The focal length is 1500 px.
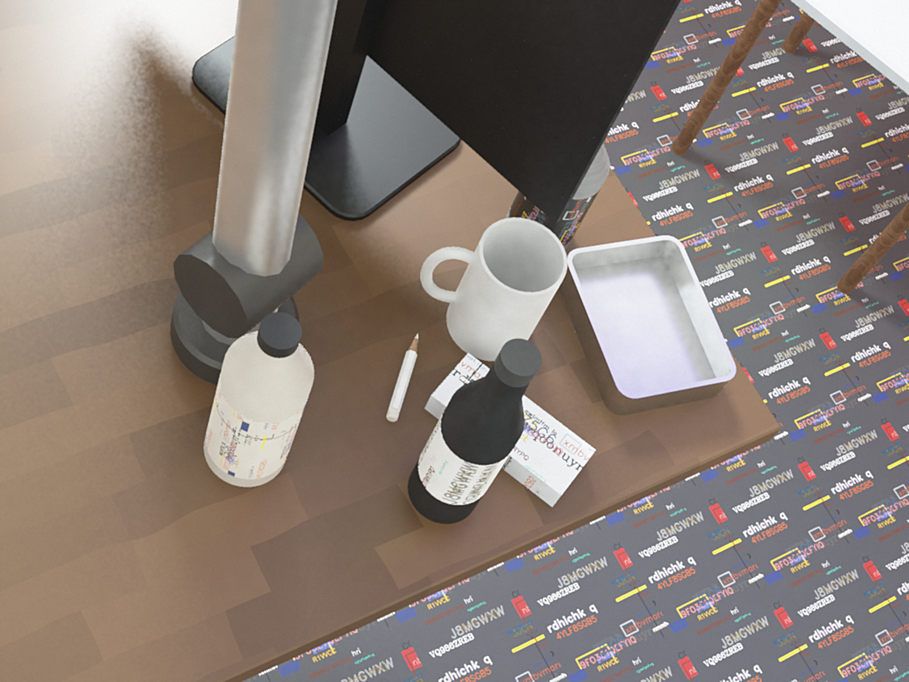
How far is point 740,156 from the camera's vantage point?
272.3 cm

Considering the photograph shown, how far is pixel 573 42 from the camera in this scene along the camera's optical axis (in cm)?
113.2

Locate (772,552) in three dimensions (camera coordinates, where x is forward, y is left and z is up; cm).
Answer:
(233.4, -49.3, -32.7)

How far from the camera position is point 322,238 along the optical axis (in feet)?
4.38

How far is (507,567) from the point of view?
87.05 inches

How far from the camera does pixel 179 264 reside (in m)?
1.15

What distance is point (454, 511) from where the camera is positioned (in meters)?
1.21

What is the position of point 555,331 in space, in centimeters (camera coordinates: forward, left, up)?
(134.8, -9.1, 0.8)

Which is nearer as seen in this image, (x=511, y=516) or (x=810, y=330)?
(x=511, y=516)

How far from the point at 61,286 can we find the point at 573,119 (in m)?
0.44

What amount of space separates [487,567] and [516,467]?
0.09 meters

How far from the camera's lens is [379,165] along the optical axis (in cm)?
137.8

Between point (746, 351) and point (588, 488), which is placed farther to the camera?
point (746, 351)

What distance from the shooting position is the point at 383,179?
1.37 meters

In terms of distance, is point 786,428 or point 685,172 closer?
point 786,428

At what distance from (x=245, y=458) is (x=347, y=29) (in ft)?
1.23

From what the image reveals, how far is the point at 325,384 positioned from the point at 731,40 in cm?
182.4
